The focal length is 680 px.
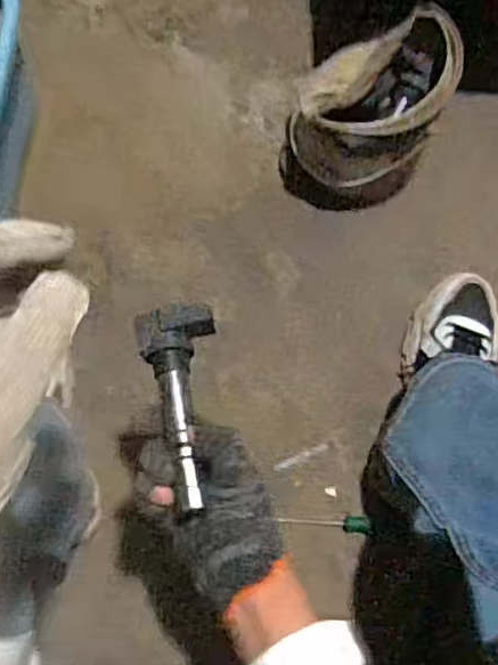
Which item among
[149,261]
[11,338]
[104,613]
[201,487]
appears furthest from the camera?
[149,261]

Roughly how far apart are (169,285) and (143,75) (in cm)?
26.3

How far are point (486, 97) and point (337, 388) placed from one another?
387 millimetres

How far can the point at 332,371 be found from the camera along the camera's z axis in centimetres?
75.6

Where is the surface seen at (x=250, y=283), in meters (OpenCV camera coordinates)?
(0.002, -0.055, 0.778)

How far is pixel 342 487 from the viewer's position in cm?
73.5

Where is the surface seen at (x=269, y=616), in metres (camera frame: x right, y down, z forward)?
(0.013, 0.174, 0.406)

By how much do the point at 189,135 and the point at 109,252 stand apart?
0.173 metres

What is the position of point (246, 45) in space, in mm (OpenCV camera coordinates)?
(-2, -348, 847)

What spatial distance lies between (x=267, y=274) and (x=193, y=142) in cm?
18.9

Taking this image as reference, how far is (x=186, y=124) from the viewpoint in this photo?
2.721ft

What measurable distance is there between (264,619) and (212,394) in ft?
1.217

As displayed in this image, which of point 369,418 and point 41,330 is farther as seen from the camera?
point 369,418

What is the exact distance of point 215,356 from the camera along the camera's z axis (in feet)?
2.501

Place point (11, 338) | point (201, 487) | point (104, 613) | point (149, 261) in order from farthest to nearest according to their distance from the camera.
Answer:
point (149, 261) > point (104, 613) > point (201, 487) > point (11, 338)

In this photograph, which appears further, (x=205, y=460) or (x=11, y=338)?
(x=205, y=460)

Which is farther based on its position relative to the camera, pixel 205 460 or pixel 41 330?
pixel 205 460

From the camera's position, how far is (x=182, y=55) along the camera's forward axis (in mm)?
843

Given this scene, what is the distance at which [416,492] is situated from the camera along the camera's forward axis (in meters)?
0.573

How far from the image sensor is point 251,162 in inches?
32.36

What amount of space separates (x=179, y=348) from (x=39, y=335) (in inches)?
7.86

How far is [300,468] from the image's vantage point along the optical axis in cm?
73.7

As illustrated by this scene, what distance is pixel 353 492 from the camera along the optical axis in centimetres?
73.3
